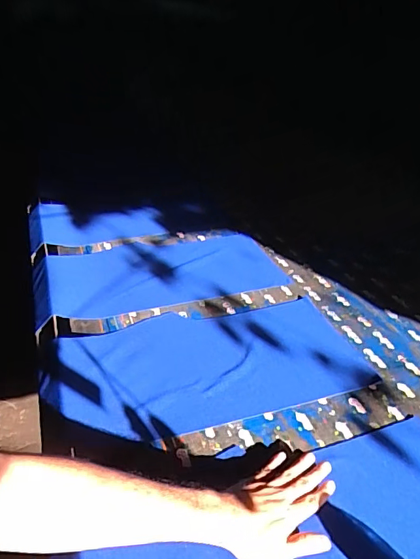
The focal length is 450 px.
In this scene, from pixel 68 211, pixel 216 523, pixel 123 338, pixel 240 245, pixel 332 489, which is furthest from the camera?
pixel 68 211

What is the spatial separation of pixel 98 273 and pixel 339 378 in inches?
24.95

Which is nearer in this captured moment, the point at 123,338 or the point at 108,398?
the point at 108,398

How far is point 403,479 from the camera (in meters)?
0.65

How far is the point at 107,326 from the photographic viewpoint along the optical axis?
967mm

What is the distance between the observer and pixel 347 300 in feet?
3.43

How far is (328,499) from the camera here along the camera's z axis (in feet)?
2.00

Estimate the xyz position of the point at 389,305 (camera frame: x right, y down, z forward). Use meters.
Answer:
(0.424, 0.061, 1.064)

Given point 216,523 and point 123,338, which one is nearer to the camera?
point 216,523

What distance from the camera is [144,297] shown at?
1026 mm

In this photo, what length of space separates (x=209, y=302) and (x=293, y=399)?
33.0cm

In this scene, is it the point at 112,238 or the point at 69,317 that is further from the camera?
the point at 112,238

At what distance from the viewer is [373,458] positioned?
677 mm

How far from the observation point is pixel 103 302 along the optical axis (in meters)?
1.00

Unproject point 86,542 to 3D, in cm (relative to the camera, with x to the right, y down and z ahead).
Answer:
(-12.8, 27.4, 46.9)

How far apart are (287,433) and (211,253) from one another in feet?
2.05

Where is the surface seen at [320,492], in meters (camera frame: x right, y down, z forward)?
(0.149, 0.287, 0.606)

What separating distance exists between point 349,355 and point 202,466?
376 mm

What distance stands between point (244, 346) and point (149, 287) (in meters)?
0.29

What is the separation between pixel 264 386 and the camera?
804mm

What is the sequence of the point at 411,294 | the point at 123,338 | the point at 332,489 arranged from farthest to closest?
the point at 411,294 → the point at 123,338 → the point at 332,489

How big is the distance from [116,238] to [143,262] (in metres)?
0.16

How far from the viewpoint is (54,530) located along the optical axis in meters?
0.45
